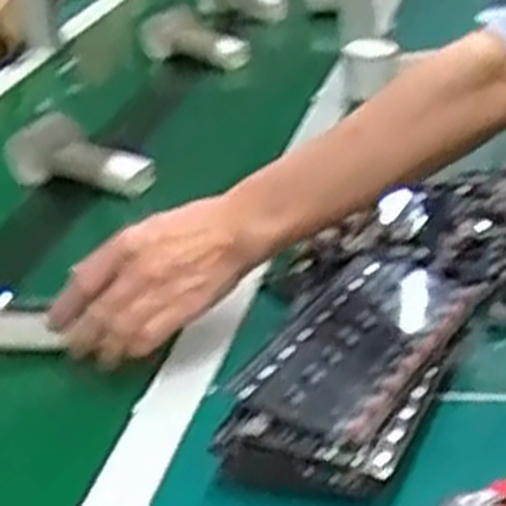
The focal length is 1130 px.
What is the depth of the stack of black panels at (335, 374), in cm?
75.9
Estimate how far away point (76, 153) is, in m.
1.110
